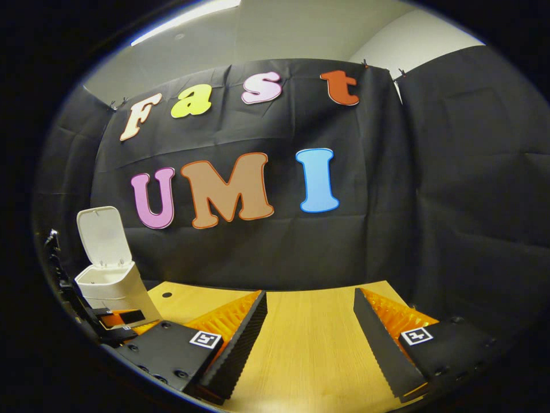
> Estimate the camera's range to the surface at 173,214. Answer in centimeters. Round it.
It's about 78 centimeters away.
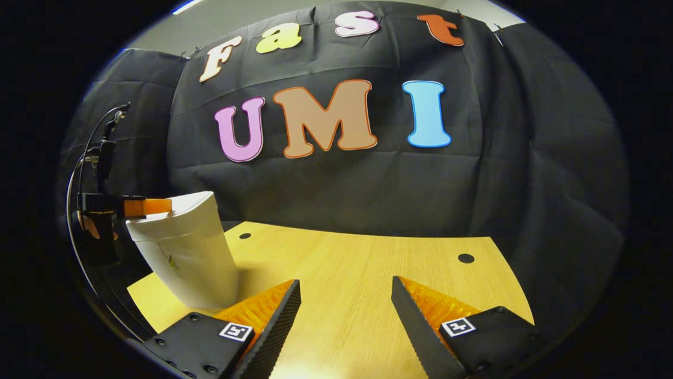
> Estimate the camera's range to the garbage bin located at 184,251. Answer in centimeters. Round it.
It's about 27 centimeters away.
